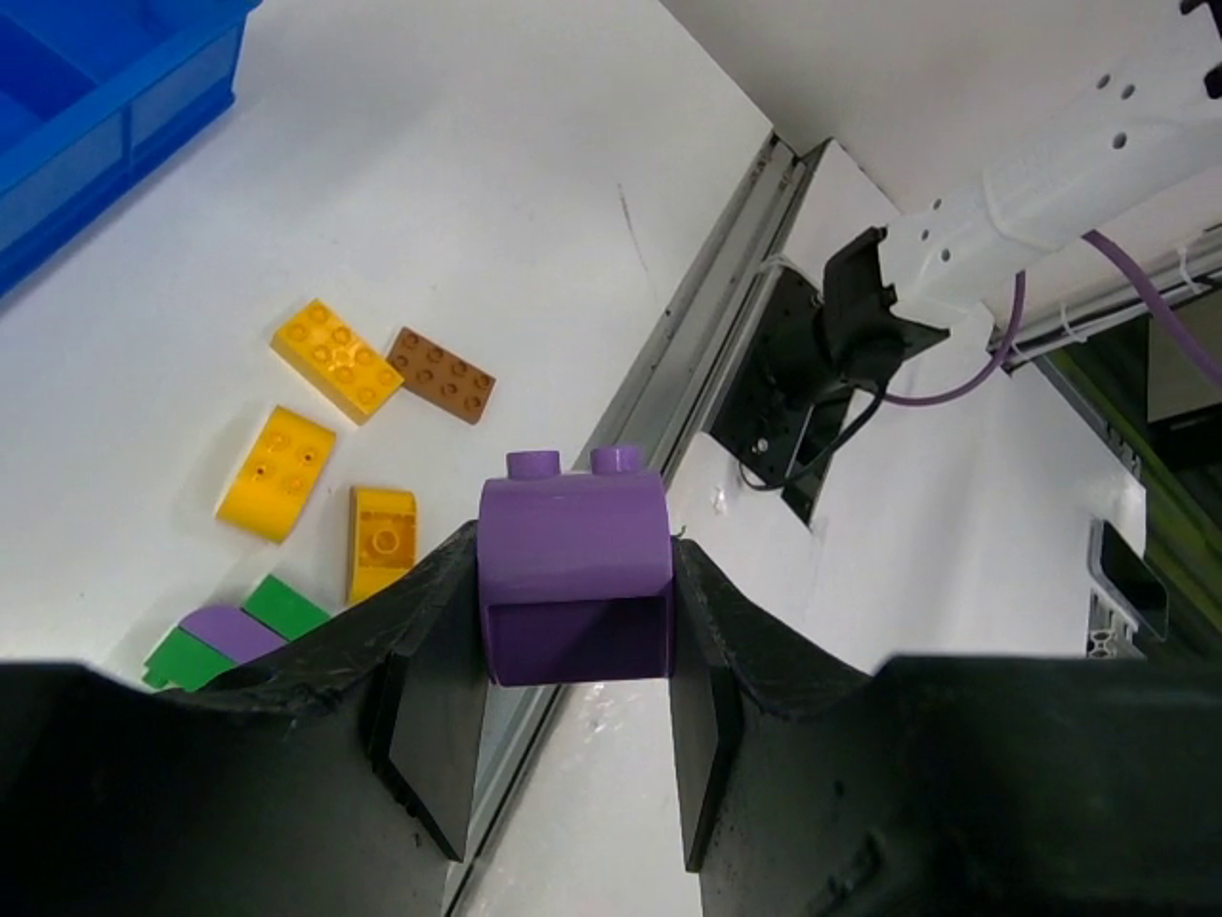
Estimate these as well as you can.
Operator: Is the purple brick at x=569, y=545 a place that the yellow brick at x=316, y=342 reaches by moving closer to the camera or farther from the camera?
Robot: Closer.
Operator: is a 2 centimeters opening between the fingers too small for the yellow brick at x=316, y=342? Write 1 for yes and 0 for no.
Robot: 1
Operator: Is the purple brick at x=569, y=545 too wide to fit between the fingers when they open to 2 centimeters? Write 1 for yes and 0 for no.
Robot: 1
Operator: Pick the purple brick at x=569, y=545 as your reference: is the yellow brick at x=316, y=342 to the left or to the right in the frame?
Robot: Left.
Operator: Using the purple brick at x=569, y=545 as the anchor, which vertical direction in the image is the yellow brick at x=316, y=342? Answer up or down.
Robot: Up.
